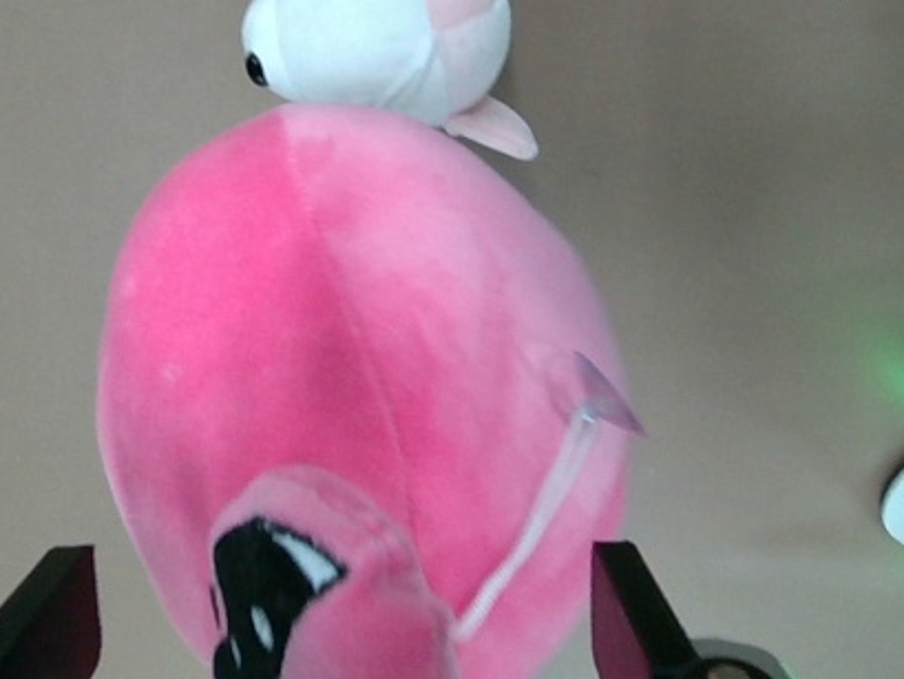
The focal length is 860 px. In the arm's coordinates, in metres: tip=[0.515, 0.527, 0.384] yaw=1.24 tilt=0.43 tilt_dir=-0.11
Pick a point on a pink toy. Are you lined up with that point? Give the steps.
Pink toy: pixel (363, 452)
Going straight down, the gripper lands at: (344, 558)
Error right in the image ≈ 0.006 m
Error up in the image ≈ 0.008 m
Image right, in the arm's axes = (cos(yaw), sin(yaw)) = (cos(1.24), sin(1.24)) = (0.325, 0.946)
Image up, in the arm's axes = (-sin(yaw), cos(yaw)) = (-0.946, 0.325)
Move = error right · image right + error up · image up = 0.006 · (0.325, 0.946) + 0.008 · (-0.946, 0.325) = (-0.006, 0.008) m
Target = tip + move = (0.515, 0.527) + (-0.006, 0.008) = (0.509, 0.535) m
Length of the move = √((-0.006)² + 0.008²) = 0.010 m
Lined up (within 0.02 m)? 0.010 < 0.02, so yes
